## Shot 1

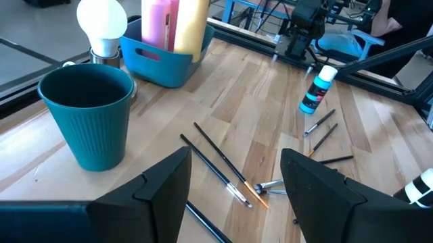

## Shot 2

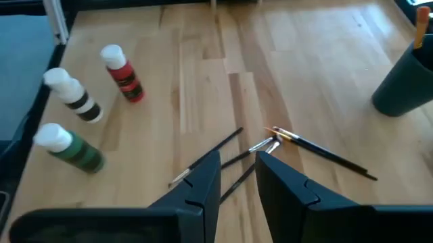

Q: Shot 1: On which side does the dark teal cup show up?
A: left
